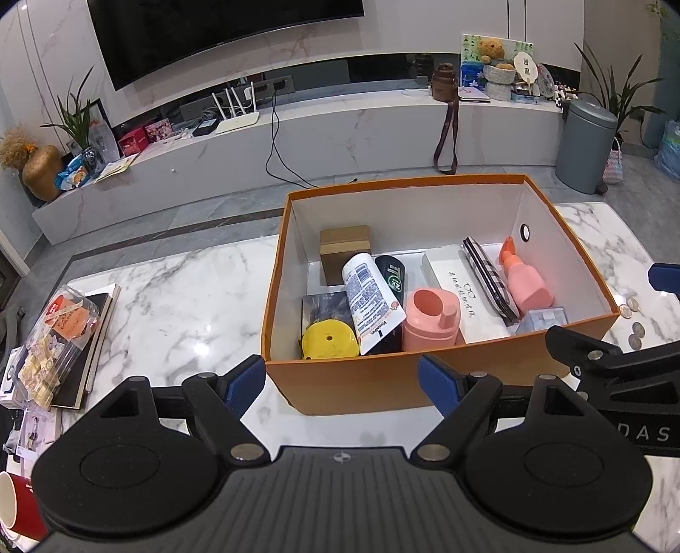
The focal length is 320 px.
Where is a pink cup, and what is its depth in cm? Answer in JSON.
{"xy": [432, 326], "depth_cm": 25.8}
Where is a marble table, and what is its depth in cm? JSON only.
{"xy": [179, 306], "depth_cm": 41.0}
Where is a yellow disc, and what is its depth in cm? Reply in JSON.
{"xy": [330, 340], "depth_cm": 29.1}
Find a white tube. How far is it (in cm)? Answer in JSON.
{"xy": [371, 303], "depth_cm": 29.8}
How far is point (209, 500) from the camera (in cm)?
4.5
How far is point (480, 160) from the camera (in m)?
1.26
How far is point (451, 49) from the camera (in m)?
1.07
